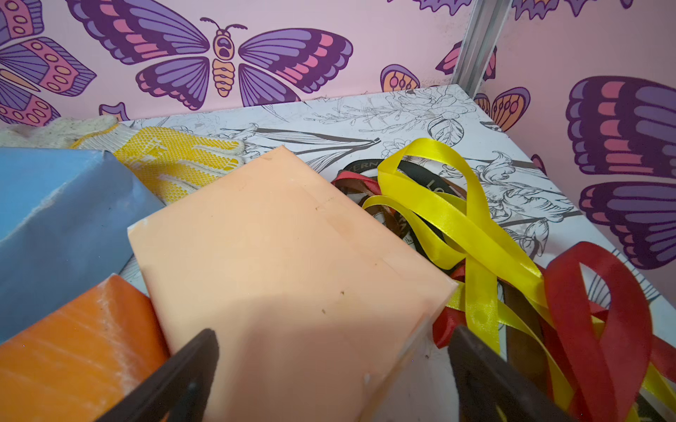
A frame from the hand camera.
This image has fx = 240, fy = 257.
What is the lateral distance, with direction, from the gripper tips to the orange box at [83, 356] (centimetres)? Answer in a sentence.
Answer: The left-right offset of the orange box at [83, 356] with respect to the end effector is 10.2 centimetres to the left.
